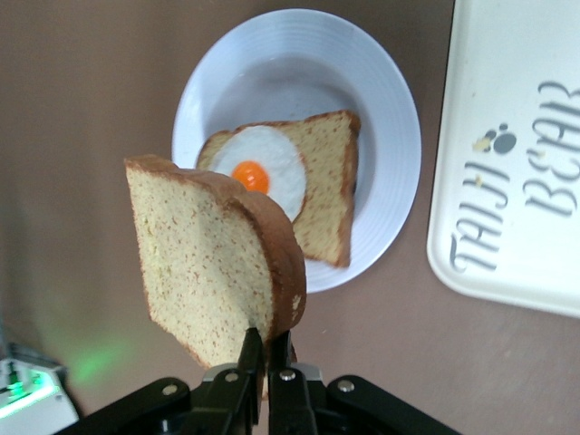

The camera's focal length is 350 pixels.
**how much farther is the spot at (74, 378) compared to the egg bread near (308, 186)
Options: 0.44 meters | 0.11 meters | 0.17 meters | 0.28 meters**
0.28 meters

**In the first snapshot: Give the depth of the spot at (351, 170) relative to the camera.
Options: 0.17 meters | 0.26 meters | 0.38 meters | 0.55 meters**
0.26 meters

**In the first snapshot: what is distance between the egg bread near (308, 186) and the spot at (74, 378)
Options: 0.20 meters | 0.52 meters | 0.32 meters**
0.52 meters

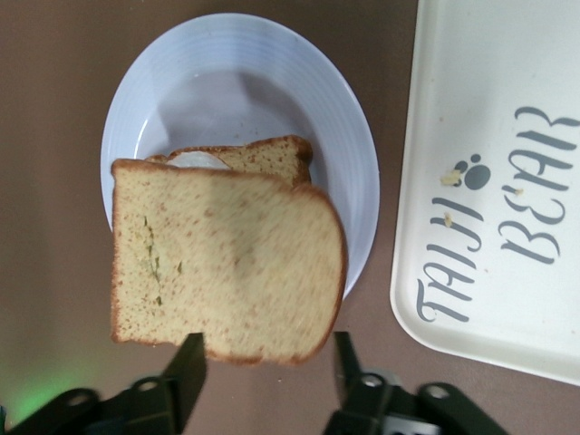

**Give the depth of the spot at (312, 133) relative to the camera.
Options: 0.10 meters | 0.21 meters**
0.21 meters

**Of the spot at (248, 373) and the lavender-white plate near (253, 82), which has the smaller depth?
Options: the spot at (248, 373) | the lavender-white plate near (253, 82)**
the lavender-white plate near (253, 82)

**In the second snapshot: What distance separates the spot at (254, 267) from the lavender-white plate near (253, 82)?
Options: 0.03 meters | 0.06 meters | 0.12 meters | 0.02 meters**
0.12 meters

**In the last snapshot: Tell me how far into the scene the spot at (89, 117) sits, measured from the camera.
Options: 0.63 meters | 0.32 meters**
0.32 meters

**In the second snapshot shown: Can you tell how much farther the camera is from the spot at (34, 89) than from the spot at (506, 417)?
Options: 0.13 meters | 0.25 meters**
0.13 meters

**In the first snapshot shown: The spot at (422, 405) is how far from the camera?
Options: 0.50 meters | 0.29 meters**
0.29 meters

